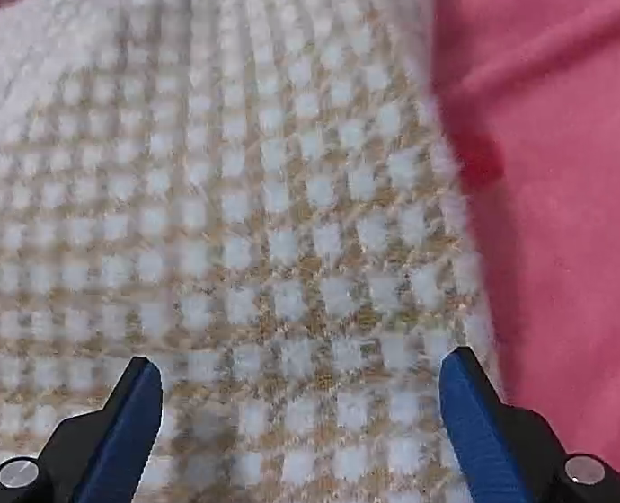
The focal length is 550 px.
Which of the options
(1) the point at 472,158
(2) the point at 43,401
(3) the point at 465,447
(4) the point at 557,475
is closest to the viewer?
(4) the point at 557,475

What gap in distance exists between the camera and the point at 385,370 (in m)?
0.118

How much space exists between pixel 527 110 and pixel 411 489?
0.125 metres

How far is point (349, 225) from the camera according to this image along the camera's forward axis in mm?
133

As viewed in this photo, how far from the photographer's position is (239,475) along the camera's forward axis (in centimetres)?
11.6

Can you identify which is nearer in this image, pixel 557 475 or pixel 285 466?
pixel 557 475

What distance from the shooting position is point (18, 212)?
0.541ft

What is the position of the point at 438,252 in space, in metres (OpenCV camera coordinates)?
(0.029, 0.000, 0.124)

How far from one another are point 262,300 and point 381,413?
4.0 centimetres

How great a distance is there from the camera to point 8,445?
13.2 centimetres

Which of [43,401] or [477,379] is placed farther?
[43,401]

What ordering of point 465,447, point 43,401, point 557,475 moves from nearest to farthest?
point 557,475 → point 465,447 → point 43,401

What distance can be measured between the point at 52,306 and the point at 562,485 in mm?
137

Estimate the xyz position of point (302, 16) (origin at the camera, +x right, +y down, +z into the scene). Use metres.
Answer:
(-0.002, -0.077, 0.172)

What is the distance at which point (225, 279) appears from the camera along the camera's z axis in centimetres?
13.8

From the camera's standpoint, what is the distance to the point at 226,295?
0.136 meters

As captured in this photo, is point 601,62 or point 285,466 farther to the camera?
point 601,62

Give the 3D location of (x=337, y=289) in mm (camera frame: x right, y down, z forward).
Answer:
(6, 9, 128)

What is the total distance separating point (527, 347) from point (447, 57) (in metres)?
0.112

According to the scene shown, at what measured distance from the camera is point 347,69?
0.506 ft

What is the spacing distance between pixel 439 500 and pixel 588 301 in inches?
2.51

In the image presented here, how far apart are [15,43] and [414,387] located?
0.246 meters

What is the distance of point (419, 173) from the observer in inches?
5.25
